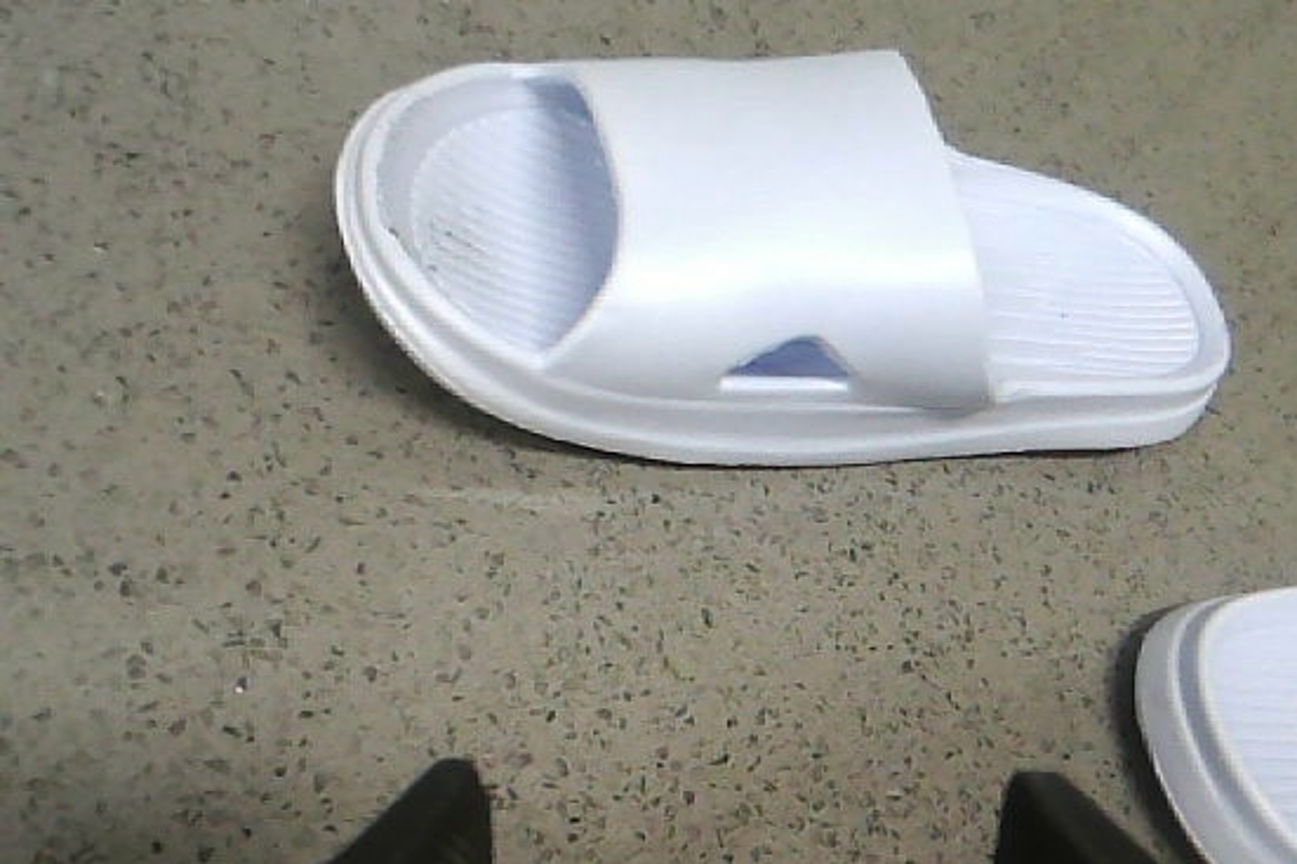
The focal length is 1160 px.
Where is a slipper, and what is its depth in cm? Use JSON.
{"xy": [688, 260], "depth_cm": 22.3}
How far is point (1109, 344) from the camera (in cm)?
30.0
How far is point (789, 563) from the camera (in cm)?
25.9
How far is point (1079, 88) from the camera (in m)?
0.411
